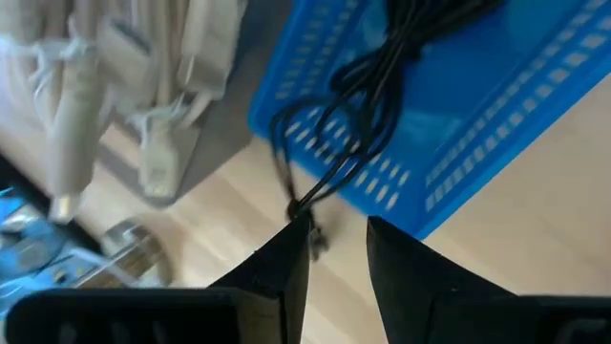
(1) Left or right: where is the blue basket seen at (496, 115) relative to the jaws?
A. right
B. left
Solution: A
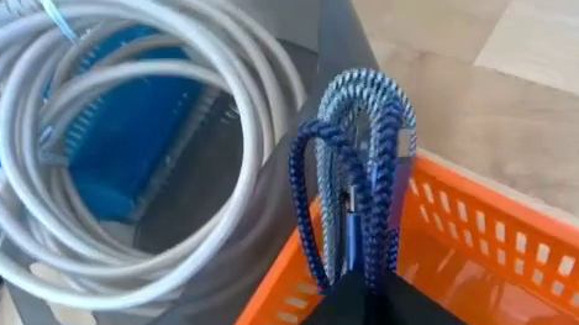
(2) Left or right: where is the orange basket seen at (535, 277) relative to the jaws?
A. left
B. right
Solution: B
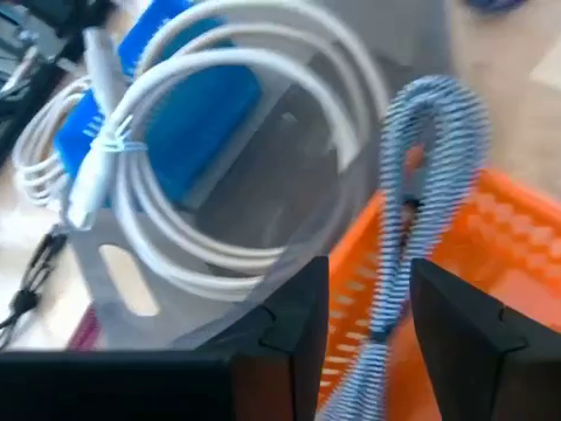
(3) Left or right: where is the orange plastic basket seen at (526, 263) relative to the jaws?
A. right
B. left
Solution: A
